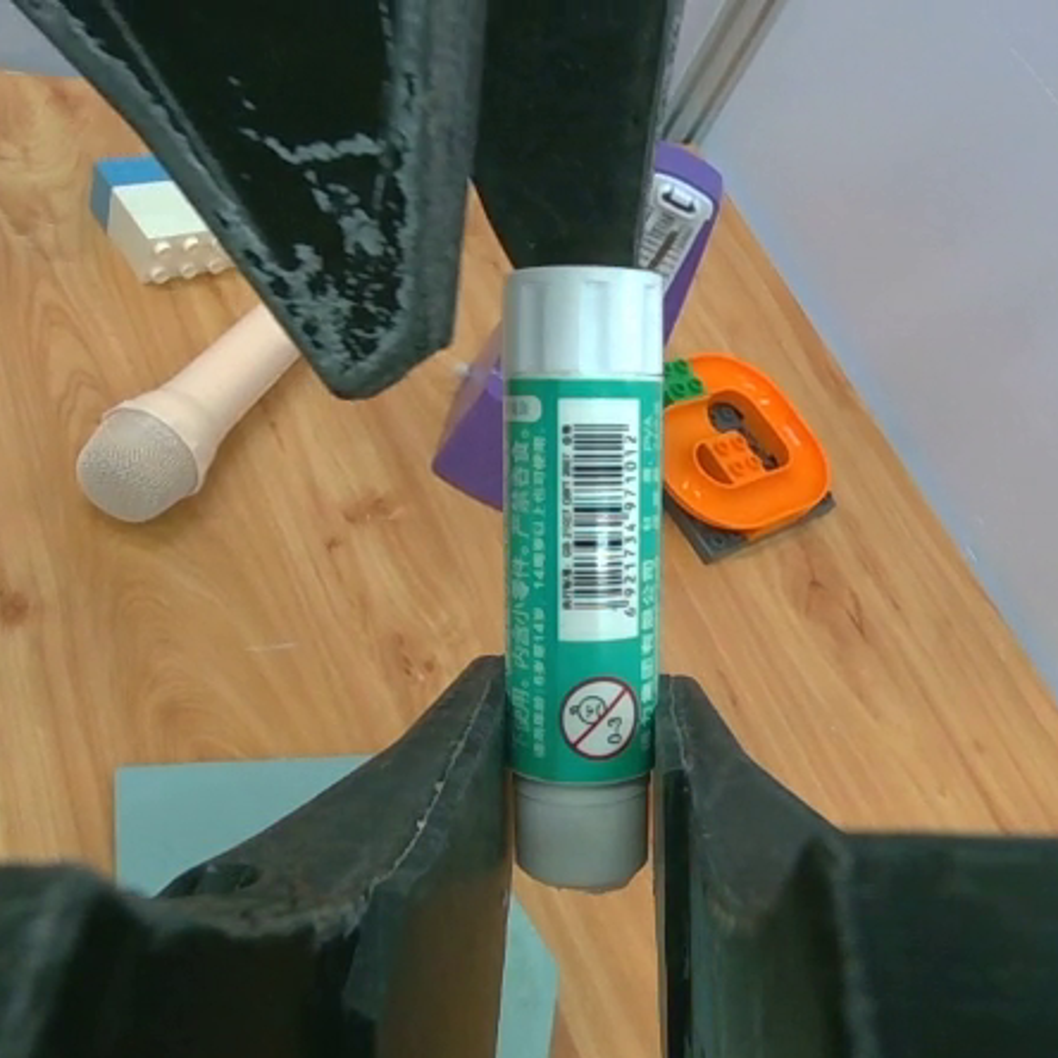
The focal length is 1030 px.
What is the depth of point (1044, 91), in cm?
65.3
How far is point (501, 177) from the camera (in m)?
0.14
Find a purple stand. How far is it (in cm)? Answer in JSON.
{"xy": [470, 442], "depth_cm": 54.3}
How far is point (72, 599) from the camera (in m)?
0.43
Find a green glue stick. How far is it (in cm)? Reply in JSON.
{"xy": [582, 310], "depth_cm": 11.4}
